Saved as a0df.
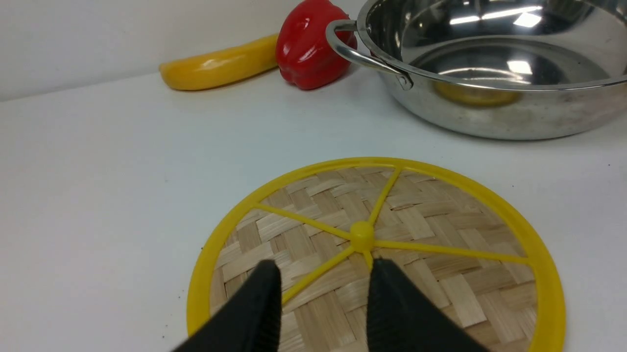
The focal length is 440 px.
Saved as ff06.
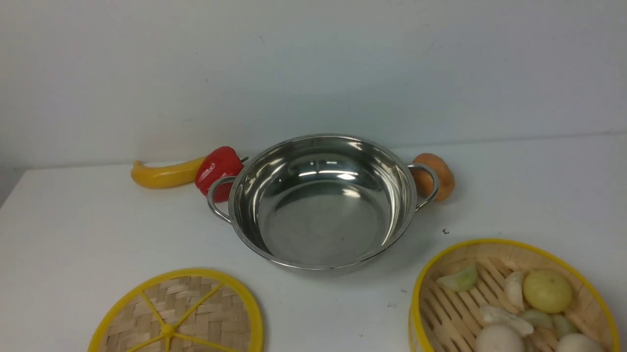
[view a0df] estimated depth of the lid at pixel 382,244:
27.4 centimeters
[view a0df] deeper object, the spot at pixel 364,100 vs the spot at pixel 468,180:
the spot at pixel 364,100
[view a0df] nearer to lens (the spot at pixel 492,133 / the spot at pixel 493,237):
the spot at pixel 493,237
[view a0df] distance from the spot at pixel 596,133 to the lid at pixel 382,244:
23.9 centimeters
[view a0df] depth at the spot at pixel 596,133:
38.0 centimeters
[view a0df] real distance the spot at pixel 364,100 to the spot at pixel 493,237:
21.2 centimeters
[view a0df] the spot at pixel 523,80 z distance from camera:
44.9 centimeters
